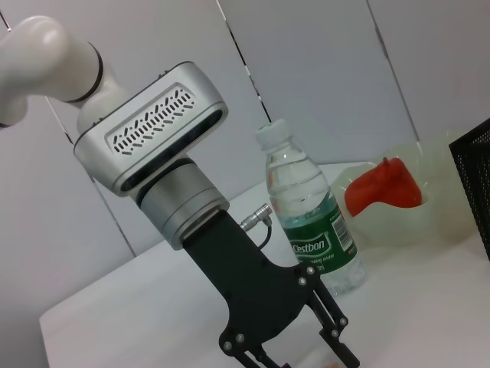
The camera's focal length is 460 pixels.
### Please work out how wide the bottle at (x=309, y=222) is.
6.0 cm

### Which is further off, the orange at (x=383, y=191) or the bottle at (x=309, y=222)?
the orange

### Work out how long the bottle at (x=309, y=222) is.
18.0 cm

